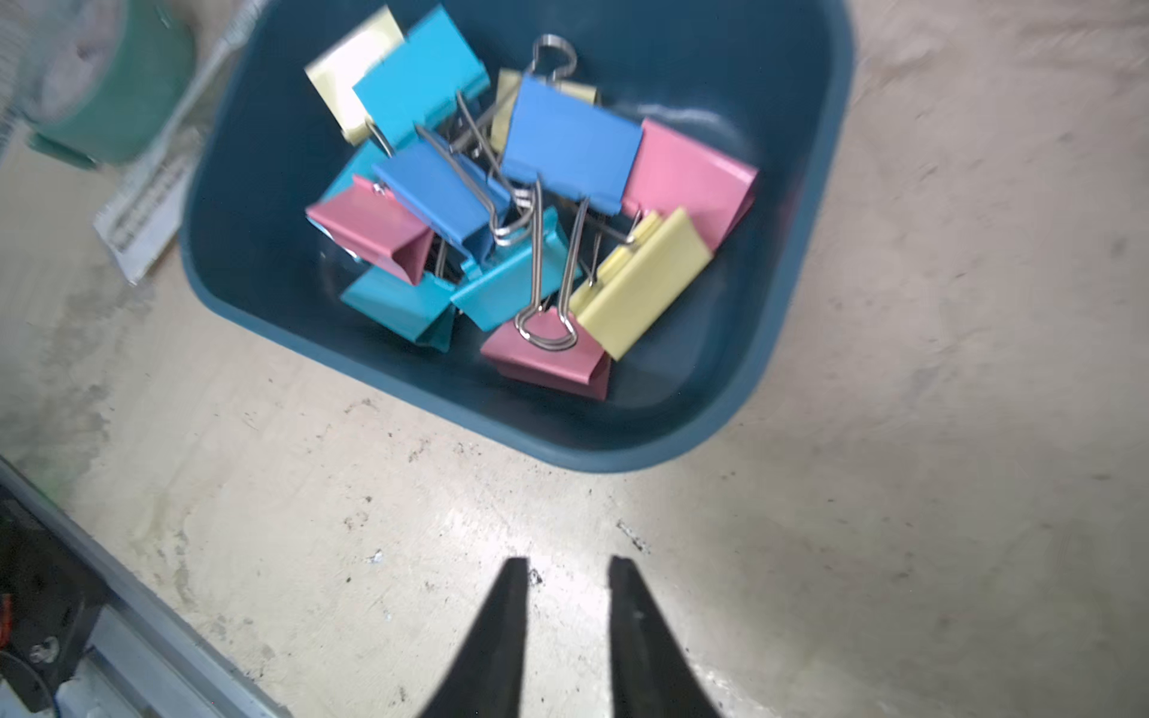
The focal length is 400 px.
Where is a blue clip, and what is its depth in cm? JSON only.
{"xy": [572, 145], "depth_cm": 16.3}
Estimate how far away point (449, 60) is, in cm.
17.4
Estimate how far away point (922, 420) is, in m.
0.141
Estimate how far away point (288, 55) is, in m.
0.190
